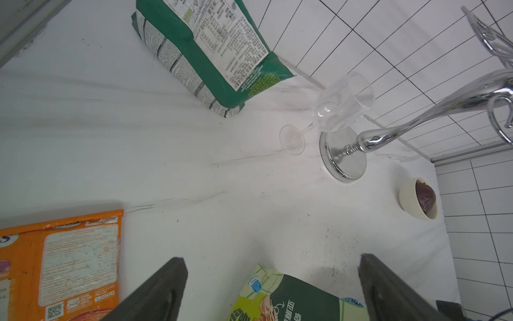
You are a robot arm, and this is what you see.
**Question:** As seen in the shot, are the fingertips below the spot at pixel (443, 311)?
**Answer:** No.

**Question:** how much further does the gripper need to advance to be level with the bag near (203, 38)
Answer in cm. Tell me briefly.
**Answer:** Estimated 24 centimeters.

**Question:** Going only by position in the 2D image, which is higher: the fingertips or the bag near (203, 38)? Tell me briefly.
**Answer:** The bag near (203, 38) is higher in the 2D image.

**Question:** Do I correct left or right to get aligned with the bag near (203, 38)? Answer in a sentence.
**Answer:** Pretty sure it's left.

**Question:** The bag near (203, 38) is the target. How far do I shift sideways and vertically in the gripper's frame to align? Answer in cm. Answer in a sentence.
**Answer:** Move the gripper 9 centimeters left and 12 centimeters up.

